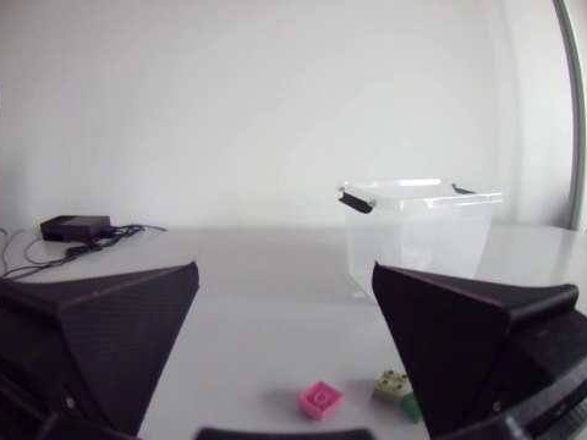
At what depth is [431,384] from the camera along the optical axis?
6.8cm

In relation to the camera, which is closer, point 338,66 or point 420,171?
point 338,66

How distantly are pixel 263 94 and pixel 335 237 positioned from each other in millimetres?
445

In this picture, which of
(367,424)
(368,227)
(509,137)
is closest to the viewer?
(367,424)

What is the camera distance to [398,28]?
675 mm

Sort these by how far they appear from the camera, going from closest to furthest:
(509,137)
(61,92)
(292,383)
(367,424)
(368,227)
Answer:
(367,424)
(292,383)
(368,227)
(61,92)
(509,137)

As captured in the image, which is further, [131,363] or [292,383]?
[292,383]

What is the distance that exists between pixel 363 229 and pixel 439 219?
0.124 meters

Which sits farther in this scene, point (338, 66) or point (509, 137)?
point (509, 137)

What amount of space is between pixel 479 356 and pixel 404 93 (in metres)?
0.855

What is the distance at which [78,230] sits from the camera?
2.046ft

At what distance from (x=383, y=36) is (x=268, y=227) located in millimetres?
698

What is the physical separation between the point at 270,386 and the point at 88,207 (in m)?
0.873

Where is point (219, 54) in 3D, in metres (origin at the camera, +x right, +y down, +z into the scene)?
(-0.211, -0.474, 0.674)

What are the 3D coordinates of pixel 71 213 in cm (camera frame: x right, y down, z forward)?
(-79.7, -0.7, 76.6)

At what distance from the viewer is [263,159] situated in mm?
769

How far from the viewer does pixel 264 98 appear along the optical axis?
721 millimetres

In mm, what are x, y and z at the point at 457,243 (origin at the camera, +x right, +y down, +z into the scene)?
(277, 45, 409)

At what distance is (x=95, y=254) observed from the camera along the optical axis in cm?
57.5

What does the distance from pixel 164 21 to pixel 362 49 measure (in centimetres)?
62.1

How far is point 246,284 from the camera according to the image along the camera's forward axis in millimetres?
496

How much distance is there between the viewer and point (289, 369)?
0.292 m

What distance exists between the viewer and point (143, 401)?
0.211ft
